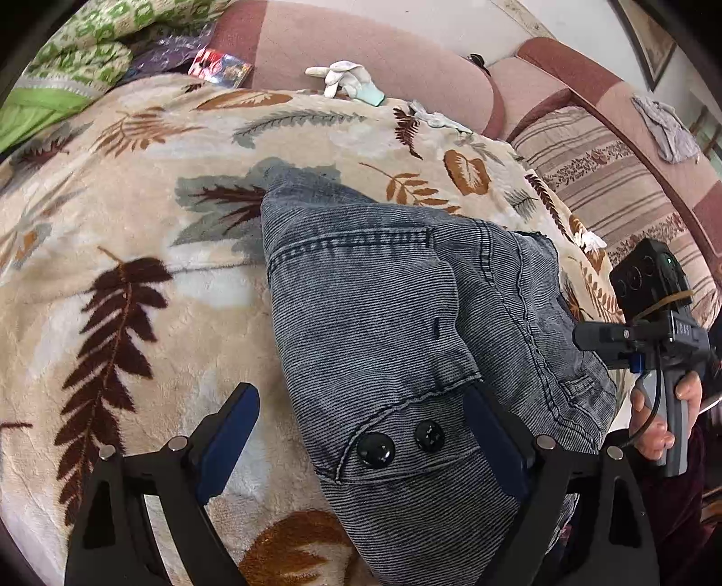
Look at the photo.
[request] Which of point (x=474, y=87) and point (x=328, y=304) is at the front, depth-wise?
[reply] point (x=328, y=304)
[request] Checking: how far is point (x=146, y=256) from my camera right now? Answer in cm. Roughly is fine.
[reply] 13
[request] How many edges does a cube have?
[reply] Twelve
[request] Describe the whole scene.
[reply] A grey striped denim garment with dark buttons lies on a cream blanket printed with brown, red and grey leaves. Behind it are a pink and maroon padded sofa or headboard, a white glove and some green patterned fabric. Dark gripper jaws reach in from the bottom, and a hand holding another black gripper device is at the right.
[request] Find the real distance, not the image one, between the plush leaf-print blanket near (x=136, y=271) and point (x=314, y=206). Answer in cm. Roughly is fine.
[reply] 12
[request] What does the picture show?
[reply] A grey denim garment lying on a leaf-patterned blanket, with gripper jaws in front and a hand holding another device at the right.
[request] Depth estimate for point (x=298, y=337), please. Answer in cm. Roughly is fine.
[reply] 12
